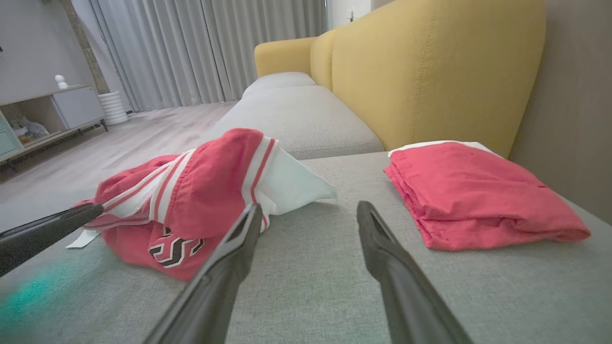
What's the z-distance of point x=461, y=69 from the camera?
About 49.5 cm
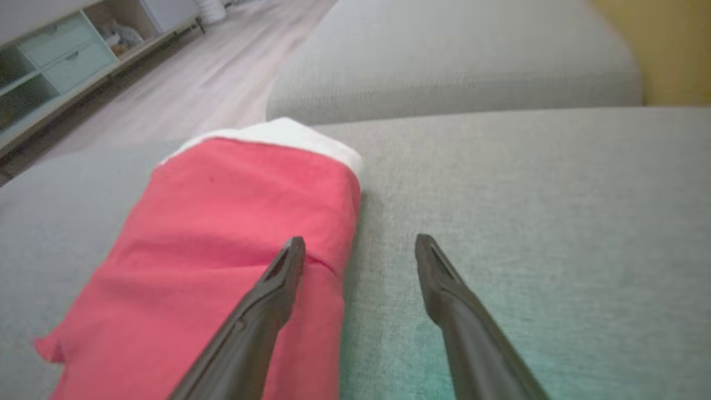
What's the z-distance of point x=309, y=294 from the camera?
About 9.9 cm
